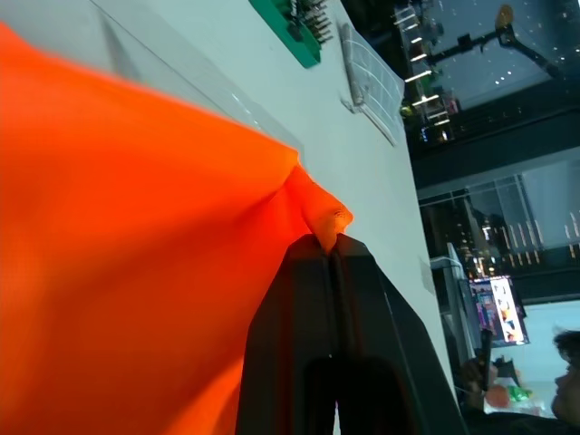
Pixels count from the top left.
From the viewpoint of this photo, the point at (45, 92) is 10.5 centimeters away.
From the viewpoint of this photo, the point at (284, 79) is 29.0 centimeters away.
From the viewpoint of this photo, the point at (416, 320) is 6.5 centimeters away.
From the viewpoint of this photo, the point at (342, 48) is 48.2 centimeters away.
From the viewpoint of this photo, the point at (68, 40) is 12.7 centimeters away.
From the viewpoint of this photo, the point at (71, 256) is 10.4 centimeters away.
